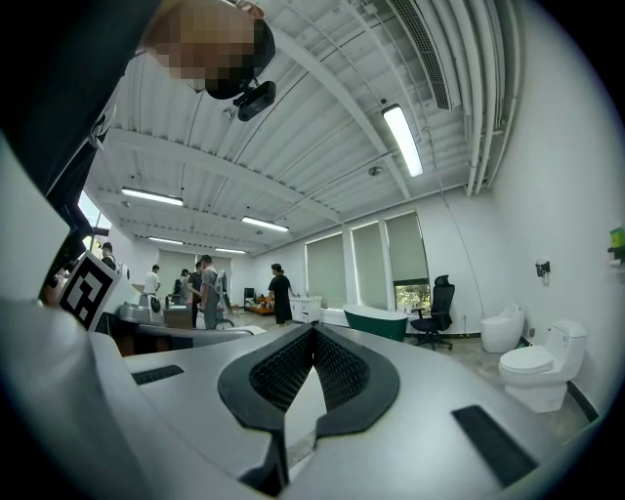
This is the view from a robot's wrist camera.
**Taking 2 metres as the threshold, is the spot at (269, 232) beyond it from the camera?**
yes

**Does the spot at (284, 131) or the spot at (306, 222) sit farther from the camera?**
the spot at (306, 222)

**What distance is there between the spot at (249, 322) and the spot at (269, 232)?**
2.84 metres

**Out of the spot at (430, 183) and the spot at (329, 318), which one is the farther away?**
the spot at (329, 318)

